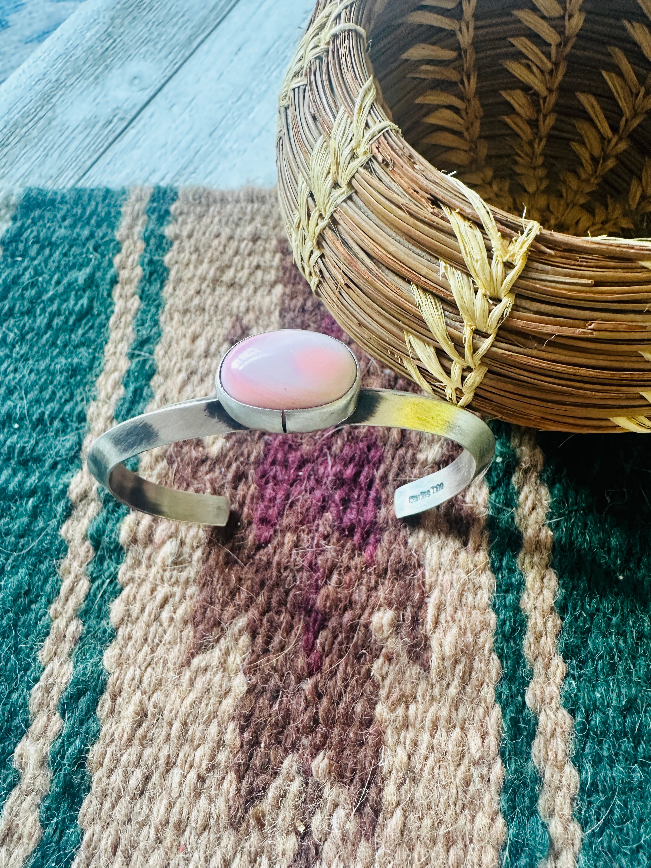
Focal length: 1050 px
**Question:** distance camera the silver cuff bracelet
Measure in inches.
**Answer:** 6.3 inches.

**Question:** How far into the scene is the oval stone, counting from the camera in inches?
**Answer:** 6.3 inches.

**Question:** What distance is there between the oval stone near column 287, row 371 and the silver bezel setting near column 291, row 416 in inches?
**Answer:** 0.3 inches.

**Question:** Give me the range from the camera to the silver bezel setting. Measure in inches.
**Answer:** 6.3 inches.

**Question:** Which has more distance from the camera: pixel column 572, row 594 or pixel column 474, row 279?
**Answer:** Pixel column 572, row 594.

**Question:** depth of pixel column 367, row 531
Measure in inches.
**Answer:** 8.0 inches.

